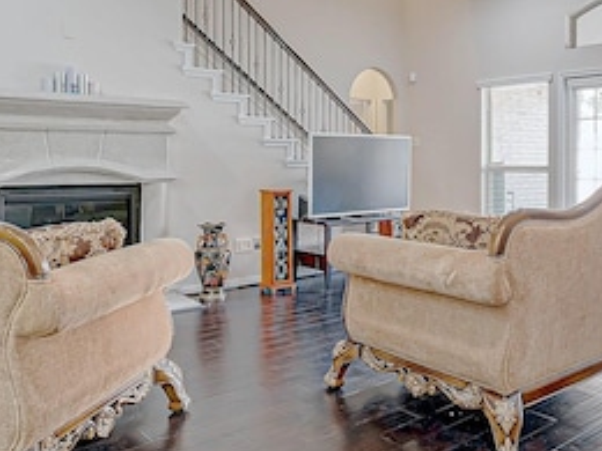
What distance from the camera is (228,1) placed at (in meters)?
6.92

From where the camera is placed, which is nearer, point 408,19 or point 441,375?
point 441,375

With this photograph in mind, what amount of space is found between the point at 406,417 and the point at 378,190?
3674mm

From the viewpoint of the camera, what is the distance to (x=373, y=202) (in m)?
6.37

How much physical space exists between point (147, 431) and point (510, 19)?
20.4 feet

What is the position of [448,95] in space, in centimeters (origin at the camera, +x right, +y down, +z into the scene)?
(189, -168, 791)

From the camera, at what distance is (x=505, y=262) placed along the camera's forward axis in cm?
236

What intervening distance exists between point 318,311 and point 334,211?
131 cm

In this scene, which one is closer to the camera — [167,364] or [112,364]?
[112,364]

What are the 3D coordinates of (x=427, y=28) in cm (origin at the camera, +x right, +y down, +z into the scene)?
(169, -264, 817)

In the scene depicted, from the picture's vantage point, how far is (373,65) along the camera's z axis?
8.28 meters

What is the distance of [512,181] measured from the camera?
7403 mm

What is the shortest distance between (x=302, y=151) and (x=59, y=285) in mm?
5023

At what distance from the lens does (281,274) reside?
5724mm

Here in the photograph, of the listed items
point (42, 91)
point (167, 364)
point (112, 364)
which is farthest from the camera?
point (42, 91)

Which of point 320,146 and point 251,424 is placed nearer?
point 251,424

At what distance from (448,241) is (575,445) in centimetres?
97

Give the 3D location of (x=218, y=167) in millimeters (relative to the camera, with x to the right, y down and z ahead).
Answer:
(-738, -551, 5780)

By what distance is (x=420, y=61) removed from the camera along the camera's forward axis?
8.29 m

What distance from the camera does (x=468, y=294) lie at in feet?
8.04

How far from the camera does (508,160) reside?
7.41 metres

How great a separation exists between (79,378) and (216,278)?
3042 mm

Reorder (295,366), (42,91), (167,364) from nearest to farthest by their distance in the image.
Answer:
1. (167,364)
2. (295,366)
3. (42,91)
